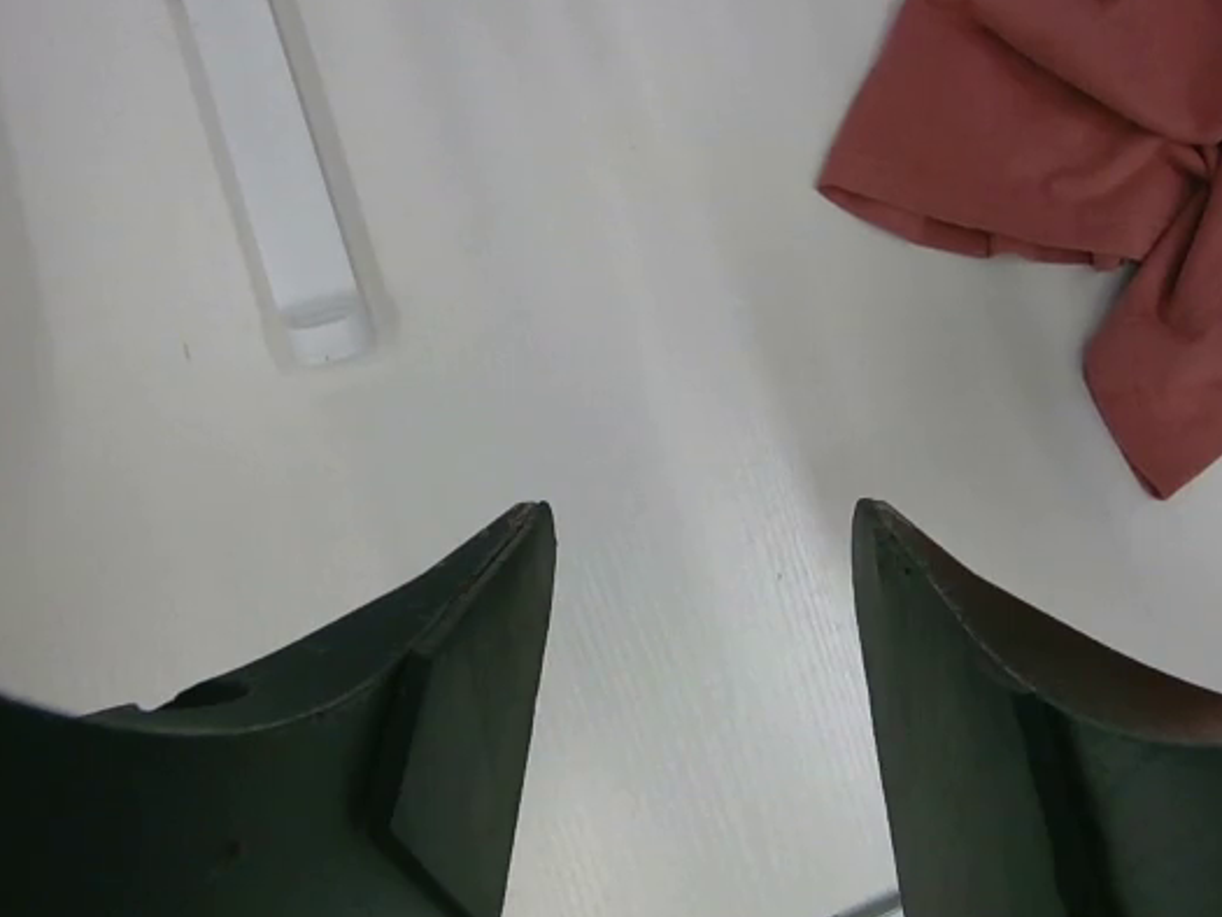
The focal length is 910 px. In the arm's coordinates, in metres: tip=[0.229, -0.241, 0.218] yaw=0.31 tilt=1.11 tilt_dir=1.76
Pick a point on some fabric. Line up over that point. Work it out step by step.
Fabric: at (1164, 70)
Where the gripper would land: (582, 578)
Gap right in the image ≈ 0.243 m
Gap up in the image ≈ 0.216 m
Image right, in the arm's axes = (cos(yaw), sin(yaw)) = (cos(0.31), sin(0.31)) = (0.952, 0.305)
Image up, in the arm's axes = (-sin(yaw), cos(yaw)) = (-0.305, 0.952)
Move = gap right × image right + gap up × image up = 0.243 × (0.952, 0.305) + 0.216 × (-0.305, 0.952) = (0.165, 0.280) m
Goal = tip + move = (0.229, -0.241) + (0.165, 0.280) = (0.394, 0.039) m
Distance to move = √(0.165² + 0.280²) = 0.325 m
Lined up already (within 0.02 m)? 0.325 ≥ 0.02, so no
